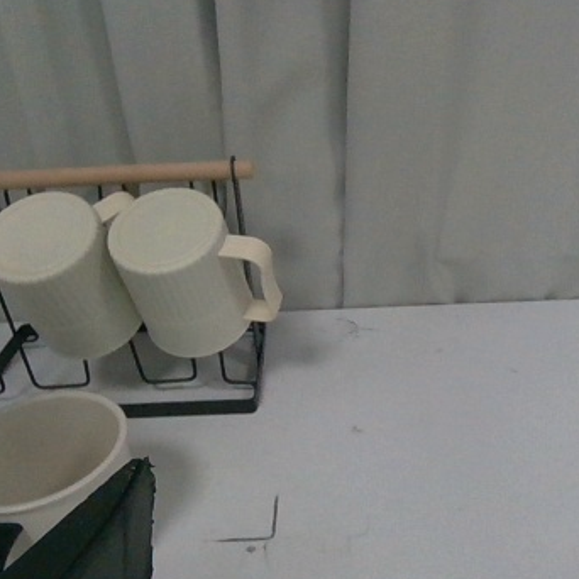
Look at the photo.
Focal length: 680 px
Taking the cup at (178,259) as reference, the small white mug at (38,456) appears on the left side in the photo.
The vertical direction in the picture that takes the cup at (178,259) to the small white mug at (38,456) is down.
